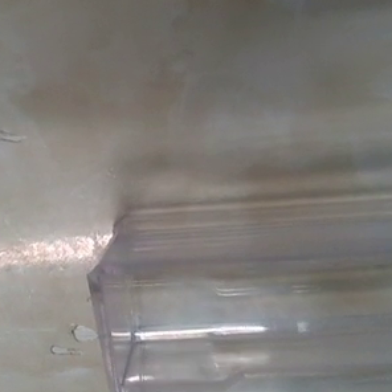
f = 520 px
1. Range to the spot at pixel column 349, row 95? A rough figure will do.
14 centimeters.
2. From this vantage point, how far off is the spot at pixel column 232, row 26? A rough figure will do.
13 centimeters.
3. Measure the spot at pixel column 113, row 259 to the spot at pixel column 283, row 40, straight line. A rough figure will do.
8 centimeters.
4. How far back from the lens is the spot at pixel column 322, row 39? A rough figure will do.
14 centimeters.
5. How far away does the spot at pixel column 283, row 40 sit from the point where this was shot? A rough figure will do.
14 centimeters.
